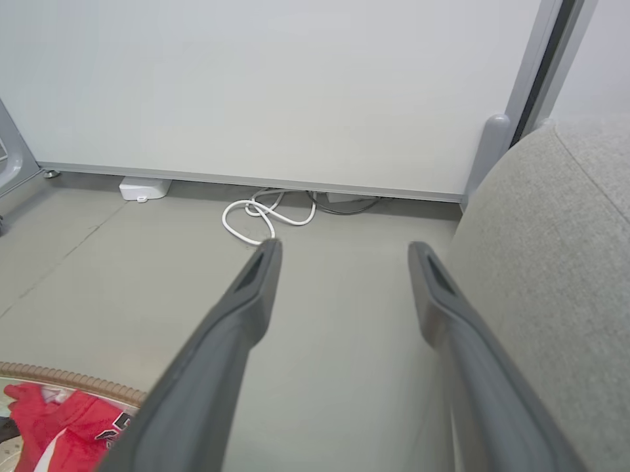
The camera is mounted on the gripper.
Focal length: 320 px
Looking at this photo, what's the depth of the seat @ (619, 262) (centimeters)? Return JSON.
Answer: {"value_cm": 13.3}
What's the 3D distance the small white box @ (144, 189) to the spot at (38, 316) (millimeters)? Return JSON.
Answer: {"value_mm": 320}
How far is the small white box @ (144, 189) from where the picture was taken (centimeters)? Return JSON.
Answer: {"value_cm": 74.1}
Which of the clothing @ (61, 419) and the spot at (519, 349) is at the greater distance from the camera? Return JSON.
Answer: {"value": "clothing @ (61, 419)"}
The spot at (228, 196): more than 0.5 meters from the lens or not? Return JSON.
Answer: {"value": true}
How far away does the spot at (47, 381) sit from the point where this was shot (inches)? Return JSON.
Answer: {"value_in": 11.2}
